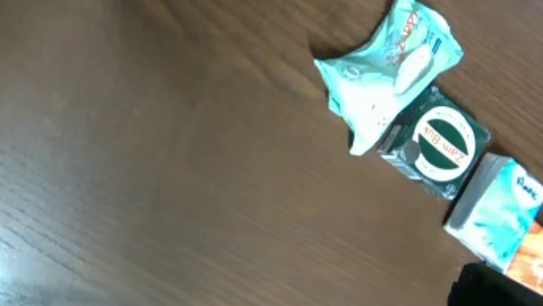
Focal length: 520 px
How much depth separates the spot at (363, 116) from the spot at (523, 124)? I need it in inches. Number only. 3.4
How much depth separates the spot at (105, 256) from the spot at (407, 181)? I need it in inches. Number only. 3.3
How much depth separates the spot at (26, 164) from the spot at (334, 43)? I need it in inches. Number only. 3.0
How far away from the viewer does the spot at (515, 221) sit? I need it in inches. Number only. 16.7
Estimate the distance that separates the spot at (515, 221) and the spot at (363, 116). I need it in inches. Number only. 5.8
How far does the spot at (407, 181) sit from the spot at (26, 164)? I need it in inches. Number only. 11.3
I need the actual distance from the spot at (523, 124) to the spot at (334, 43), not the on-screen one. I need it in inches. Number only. 7.4
